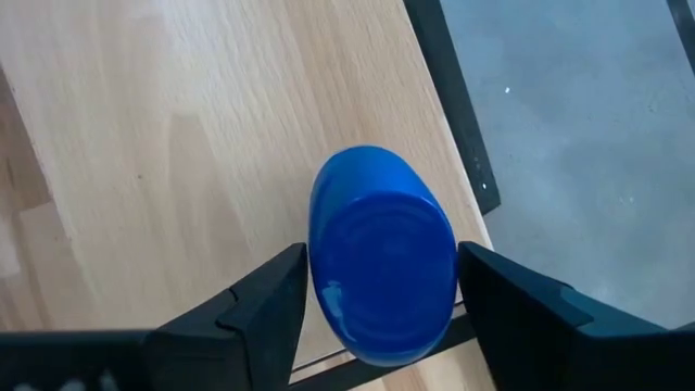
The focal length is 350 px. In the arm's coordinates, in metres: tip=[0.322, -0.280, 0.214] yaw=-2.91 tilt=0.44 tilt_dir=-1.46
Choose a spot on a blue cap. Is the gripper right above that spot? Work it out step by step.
Blue cap: at (382, 243)
Where the gripper would land: (387, 256)
Offset right in the image ≈ -0.005 m
Offset up in the image ≈ 0.005 m
Image right, in the arm's axes = (cos(yaw), sin(yaw)) = (cos(-2.91), sin(-2.91)) = (-0.973, -0.230)
Image up, in the arm's axes = (-sin(yaw), cos(yaw)) = (0.230, -0.973)
Move = offset right · image right + offset up · image up = -0.005 · (-0.973, -0.230) + 0.005 · (0.230, -0.973) = (0.006, -0.004) m
Target = tip + move = (0.322, -0.280) + (0.006, -0.004) = (0.328, -0.284) m
Distance to move = √(0.006² + (-0.004)²) = 0.007 m
Lined up (within 0.02 m)? 0.007 < 0.02, so yes
